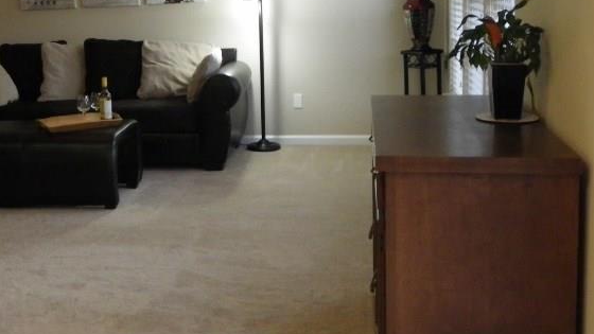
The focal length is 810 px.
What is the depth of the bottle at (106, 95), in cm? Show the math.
Endpoints: (103, 76), (107, 120)
Real size ≈ 29.3 cm
Apparent size = √((107 - 103)² + (120 - 76)²) = 44 px
Depth = focal length × real size / apparent size = 810 × 29.3 / 44 = 539.4 cm
